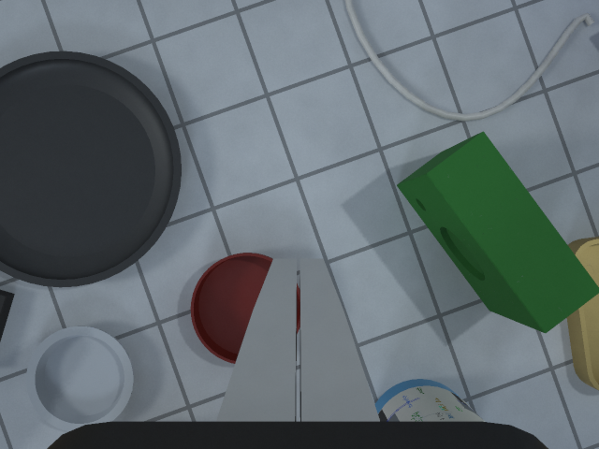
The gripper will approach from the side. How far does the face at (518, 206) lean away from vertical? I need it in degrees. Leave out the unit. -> 90
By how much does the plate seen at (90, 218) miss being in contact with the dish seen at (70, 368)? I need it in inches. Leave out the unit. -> 0.9
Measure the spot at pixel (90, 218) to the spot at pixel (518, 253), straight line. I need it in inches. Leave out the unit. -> 9.1
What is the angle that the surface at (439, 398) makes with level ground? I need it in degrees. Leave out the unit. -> 90
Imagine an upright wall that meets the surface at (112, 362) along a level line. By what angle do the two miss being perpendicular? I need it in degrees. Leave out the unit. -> 0
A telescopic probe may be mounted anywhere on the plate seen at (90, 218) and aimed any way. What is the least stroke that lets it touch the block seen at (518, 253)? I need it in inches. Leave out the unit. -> 4.9
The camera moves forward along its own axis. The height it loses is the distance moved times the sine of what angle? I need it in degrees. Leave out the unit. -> 89
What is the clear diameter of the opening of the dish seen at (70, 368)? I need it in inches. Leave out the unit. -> 2.0
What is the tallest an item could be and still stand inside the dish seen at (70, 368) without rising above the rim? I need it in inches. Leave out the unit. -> 0.3
